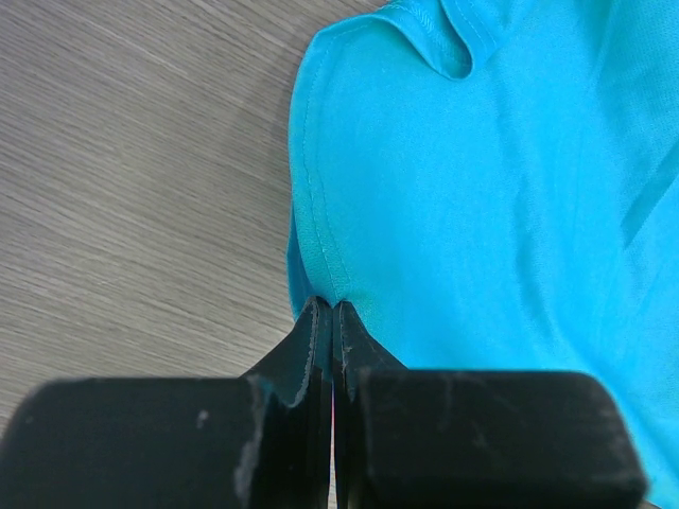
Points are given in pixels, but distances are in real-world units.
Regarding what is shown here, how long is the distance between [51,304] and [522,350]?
0.866 ft

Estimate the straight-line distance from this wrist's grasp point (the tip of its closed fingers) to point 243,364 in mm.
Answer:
104

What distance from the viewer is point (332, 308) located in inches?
5.07

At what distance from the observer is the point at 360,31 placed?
212 millimetres

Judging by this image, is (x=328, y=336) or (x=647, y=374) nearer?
(x=328, y=336)

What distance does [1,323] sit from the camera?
206mm

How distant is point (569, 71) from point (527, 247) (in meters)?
0.10

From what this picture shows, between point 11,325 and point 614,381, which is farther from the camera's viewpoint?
point 614,381

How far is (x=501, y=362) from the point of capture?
0.25 meters

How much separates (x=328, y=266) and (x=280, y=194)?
0.150 ft

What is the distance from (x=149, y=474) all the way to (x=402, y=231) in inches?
8.29

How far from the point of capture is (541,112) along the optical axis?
0.23 meters

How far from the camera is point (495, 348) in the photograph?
252 mm

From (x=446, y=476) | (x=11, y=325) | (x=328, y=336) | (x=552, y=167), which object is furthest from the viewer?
(x=552, y=167)

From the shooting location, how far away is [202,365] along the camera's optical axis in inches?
8.93

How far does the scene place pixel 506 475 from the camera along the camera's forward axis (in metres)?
0.03

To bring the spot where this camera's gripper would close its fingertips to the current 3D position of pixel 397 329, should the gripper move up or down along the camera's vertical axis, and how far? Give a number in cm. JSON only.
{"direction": "down", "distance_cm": 2.4}

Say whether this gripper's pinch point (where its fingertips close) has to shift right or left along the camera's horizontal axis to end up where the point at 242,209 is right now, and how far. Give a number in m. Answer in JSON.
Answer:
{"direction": "left", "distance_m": 0.048}

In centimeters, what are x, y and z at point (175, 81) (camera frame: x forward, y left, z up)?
(20.2, 8.1, 8.6)

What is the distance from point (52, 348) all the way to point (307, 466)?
208 mm

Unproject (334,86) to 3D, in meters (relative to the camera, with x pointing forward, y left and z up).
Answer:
(0.216, 0.003, 0.089)

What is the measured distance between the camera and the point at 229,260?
0.723 feet

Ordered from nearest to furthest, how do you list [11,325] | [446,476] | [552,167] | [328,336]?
[446,476] → [328,336] → [11,325] → [552,167]

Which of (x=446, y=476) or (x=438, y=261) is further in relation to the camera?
(x=438, y=261)

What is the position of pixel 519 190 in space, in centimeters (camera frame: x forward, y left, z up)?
(23.6, -10.2, 3.8)

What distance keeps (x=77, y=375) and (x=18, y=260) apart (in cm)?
6.6

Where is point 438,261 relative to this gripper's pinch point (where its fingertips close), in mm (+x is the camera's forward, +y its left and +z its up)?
(89, -59, 16)
